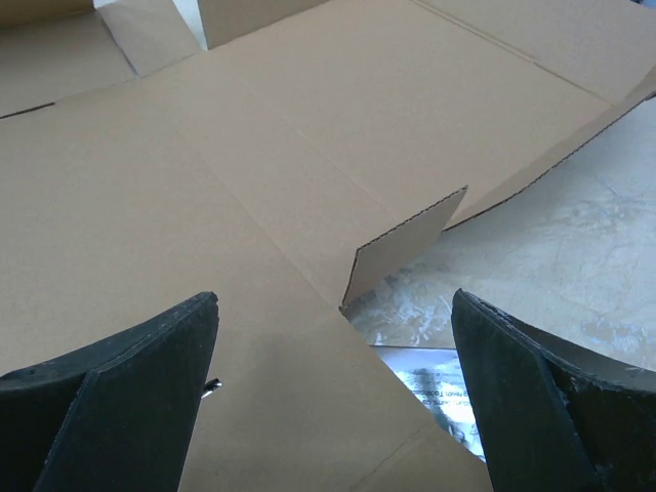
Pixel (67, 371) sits 7.6 centimetres from the camera.
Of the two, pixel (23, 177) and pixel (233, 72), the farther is pixel (233, 72).
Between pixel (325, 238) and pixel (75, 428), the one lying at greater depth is pixel (325, 238).
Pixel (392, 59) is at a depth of 34.1 centimetres.
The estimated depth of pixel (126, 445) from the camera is 8.6 centimetres.
